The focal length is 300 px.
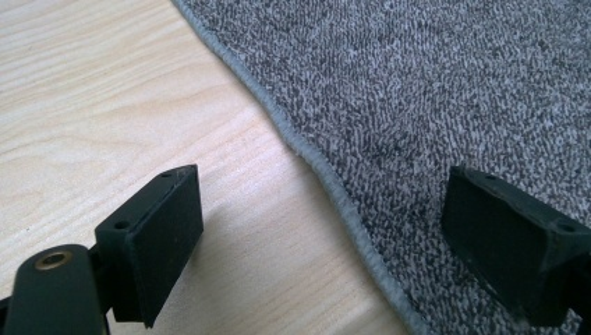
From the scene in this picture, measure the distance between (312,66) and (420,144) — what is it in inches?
2.05

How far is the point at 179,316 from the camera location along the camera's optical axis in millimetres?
87

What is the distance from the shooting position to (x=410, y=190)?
3.68 inches

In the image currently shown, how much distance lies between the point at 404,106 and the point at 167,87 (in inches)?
3.85

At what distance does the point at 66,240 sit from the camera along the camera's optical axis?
0.323ft

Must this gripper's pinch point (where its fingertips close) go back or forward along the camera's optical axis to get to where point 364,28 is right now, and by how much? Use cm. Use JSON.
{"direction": "forward", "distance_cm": 2.1}

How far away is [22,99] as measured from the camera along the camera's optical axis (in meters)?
0.127

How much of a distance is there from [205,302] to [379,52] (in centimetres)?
11.4

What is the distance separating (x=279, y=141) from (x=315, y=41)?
49 mm

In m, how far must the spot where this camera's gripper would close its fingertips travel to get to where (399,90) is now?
0.046

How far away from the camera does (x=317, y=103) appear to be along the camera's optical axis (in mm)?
109

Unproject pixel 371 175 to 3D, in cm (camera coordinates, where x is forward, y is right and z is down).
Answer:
(9.5, 2.4, 0.3)

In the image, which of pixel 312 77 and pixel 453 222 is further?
pixel 312 77

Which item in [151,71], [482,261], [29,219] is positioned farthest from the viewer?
[151,71]

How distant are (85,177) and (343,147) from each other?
0.307 ft

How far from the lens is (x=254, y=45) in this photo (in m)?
0.139

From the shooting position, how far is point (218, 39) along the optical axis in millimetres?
142

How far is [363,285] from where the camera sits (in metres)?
0.090

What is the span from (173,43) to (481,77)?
13.6 centimetres

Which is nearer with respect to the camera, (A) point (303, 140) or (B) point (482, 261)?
(B) point (482, 261)

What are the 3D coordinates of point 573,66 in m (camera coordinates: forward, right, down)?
(0.121, 0.113, -0.041)

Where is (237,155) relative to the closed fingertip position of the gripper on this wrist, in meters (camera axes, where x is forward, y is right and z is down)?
(0.001, -0.032, -0.011)

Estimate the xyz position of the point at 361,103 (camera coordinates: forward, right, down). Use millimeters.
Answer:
(109, 24, -23)

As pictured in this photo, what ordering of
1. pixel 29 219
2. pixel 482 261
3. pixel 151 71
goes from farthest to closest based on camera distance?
1. pixel 151 71
2. pixel 29 219
3. pixel 482 261

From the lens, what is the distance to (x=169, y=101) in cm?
12.6

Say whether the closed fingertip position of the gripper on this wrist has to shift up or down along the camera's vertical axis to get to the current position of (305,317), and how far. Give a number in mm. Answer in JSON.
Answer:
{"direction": "down", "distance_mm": 37}

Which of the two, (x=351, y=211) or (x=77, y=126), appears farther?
(x=77, y=126)
